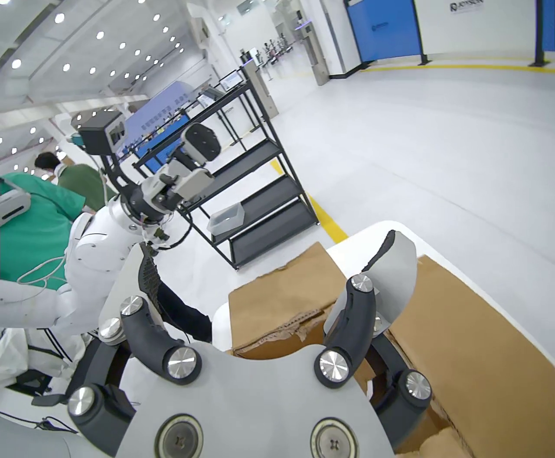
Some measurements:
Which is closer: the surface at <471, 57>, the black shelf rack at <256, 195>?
black shelf rack at <256, 195>
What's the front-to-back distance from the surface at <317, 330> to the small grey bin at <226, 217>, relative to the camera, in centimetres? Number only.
133
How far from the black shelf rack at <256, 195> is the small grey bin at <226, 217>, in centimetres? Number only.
29
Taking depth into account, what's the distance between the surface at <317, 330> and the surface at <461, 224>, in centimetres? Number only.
126
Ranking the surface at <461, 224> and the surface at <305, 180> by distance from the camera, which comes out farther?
surface at <305, 180>
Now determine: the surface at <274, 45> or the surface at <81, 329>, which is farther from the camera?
surface at <274, 45>
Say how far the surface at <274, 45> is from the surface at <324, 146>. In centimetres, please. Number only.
354
